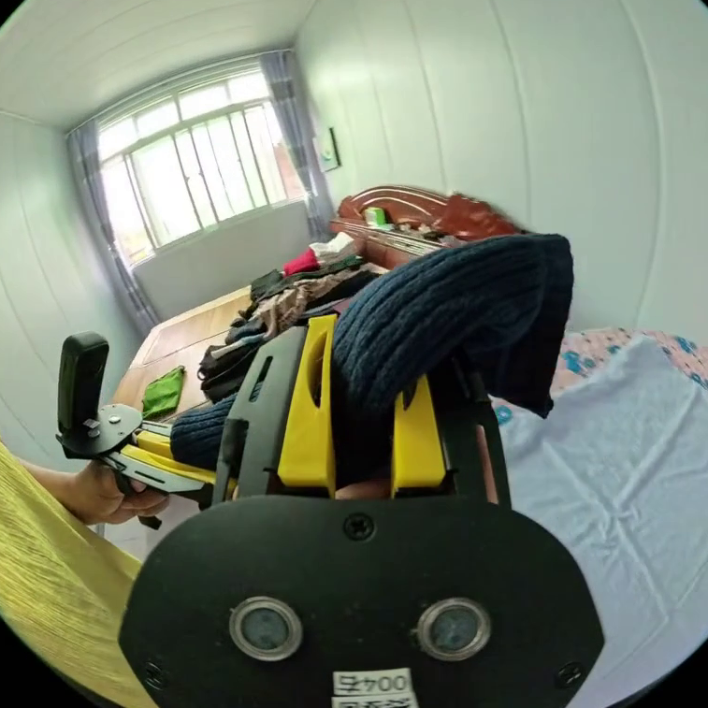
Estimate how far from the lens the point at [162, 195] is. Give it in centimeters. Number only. 241
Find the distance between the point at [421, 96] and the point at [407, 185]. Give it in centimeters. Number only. 74
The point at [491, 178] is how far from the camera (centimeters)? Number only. 117
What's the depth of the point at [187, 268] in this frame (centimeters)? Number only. 273
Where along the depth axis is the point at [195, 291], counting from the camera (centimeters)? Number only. 282
